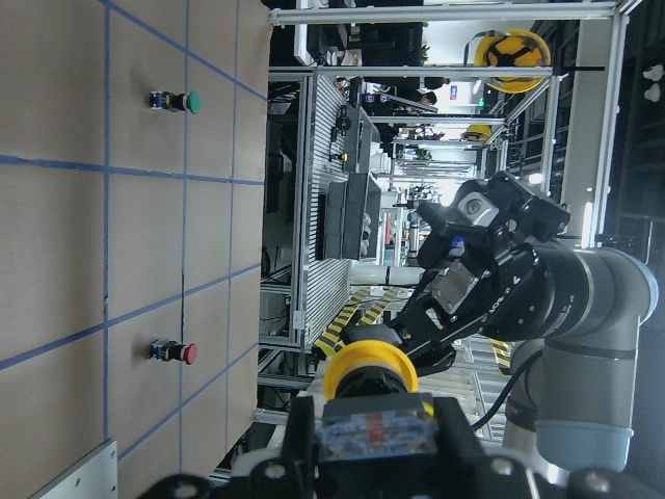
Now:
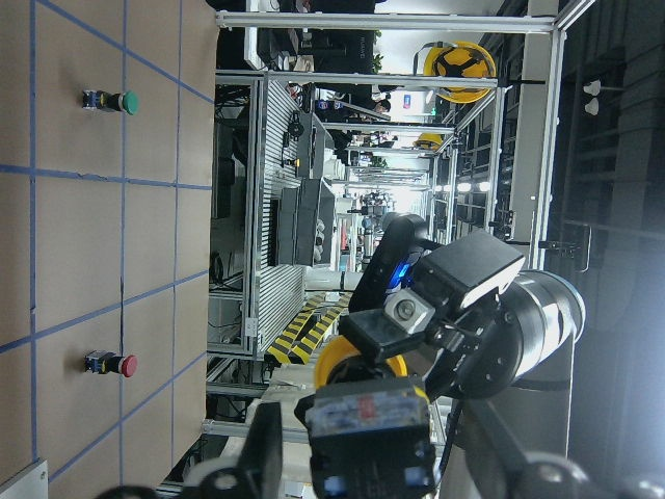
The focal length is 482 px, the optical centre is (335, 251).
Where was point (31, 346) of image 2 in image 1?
[104, 333]
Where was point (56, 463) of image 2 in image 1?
[124, 443]
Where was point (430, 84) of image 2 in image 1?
[480, 75]
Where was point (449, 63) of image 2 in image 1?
[501, 53]
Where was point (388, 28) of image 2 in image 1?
[438, 19]
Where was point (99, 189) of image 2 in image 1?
[163, 186]
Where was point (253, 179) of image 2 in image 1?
[301, 174]
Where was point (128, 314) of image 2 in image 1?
[188, 305]
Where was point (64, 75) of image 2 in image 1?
[134, 77]
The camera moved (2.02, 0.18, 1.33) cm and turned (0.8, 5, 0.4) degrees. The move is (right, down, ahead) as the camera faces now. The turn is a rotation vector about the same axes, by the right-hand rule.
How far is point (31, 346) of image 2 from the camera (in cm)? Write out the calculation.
In image 1: (104, 333)
Lens distortion: small
Corrected for the turn = (104, 333) rotated by (-0.8, -5, -0.4) degrees = (50, 346)
Parallax in x = 50 − 31 = 19 px
Pixels from centre = 50 − 335 = -285 px
Depth = (focal length × move right − pixels from centre × move ahead) / parallax = (482 × 2.02 − (-285) × 1.33) / 19 = (973.64 − (-379.05)) / 19 = 1352.69 / 19 = 71.2 cm
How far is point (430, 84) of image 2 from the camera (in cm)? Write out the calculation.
In image 1: (480, 75)
Lens distortion: small
Corrected for the turn = (480, 75) rotated by (-0.8, -5, -0.4) degrees = (433, 85)
Parallax in x = 433 − 430 = 3 px, too small to triangulate
Estimated depth ≈ 183.1 cm
